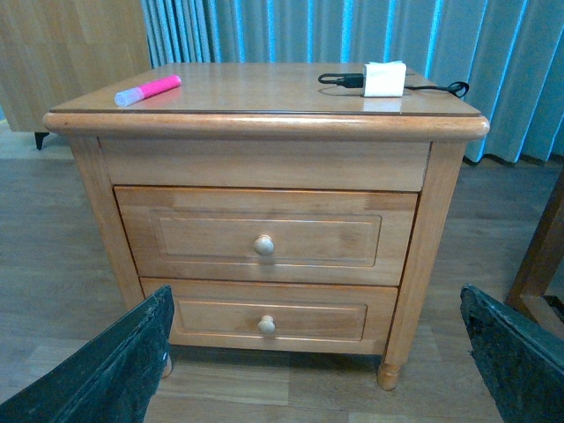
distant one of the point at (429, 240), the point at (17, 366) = the point at (17, 366)
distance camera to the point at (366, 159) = 387 mm
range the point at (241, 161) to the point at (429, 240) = 250 mm
